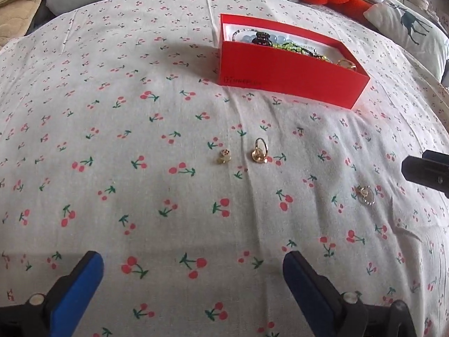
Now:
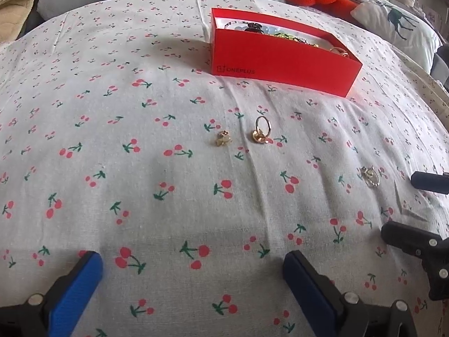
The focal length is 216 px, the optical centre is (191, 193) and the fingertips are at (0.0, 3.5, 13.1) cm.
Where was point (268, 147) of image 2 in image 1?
[267, 166]
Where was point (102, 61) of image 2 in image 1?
[112, 66]
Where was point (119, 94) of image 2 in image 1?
[128, 107]
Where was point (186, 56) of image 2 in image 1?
[193, 64]
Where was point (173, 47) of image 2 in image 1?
[181, 53]
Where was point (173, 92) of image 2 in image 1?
[179, 107]
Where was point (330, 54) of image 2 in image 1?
[337, 67]
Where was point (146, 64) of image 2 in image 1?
[155, 73]
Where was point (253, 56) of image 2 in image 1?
[259, 68]
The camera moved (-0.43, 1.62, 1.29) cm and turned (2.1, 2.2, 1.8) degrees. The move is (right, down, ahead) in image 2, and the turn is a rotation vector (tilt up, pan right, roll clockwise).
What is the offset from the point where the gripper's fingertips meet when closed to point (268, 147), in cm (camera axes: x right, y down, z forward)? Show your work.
Match in image 1: (267, 166)
Lens distortion: small
Without the rotation = (267, 166) rotated by (-2.1, -2.2, -1.8) degrees = (257, 172)
Parallax in y = 172 - 147 = 25 px
Pixels from centre = 172 - 193 = -21 px
Depth = (focal length × move down - pixels from centre × move ahead) / parallax = (216 × 1.62 - (-21) × 1.29) / 25 = (349.92 - (-27.09)) / 25 = 377.01 / 25 = 15.1 cm
Right of the camera ≈ 5.7 cm
Down from the camera ≈ -3.4 cm
From the fingertips = (right, down, depth) - fingertips = (5.7, -3.4, 15.1) - (0.0, 3.5, 13.1) = (5.7, -6.9, 2.0) cm
Would closing now pinch that exact spot? no
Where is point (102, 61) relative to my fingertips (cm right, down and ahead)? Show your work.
Match in image 1: (112, 66)
Lens distortion: too large to triangulate
Estimated depth ≈ 21.9 cm
Right of the camera ≈ -11.3 cm
Down from the camera ≈ -16.7 cm
From the fingertips = (right, down, depth) - fingertips = (-11.3, -16.7, 21.9) - (0.0, 3.5, 13.1) = (-11.3, -20.2, 8.8) cm
Would closing now pinch that exact spot? no
